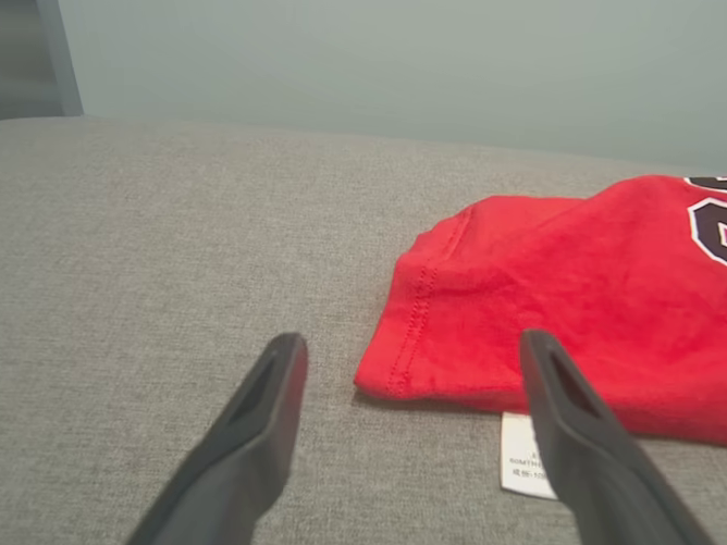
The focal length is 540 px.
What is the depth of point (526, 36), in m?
0.657
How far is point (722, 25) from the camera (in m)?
0.651
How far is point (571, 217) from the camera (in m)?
0.245
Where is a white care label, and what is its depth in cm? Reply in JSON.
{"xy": [521, 466], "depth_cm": 18.7}
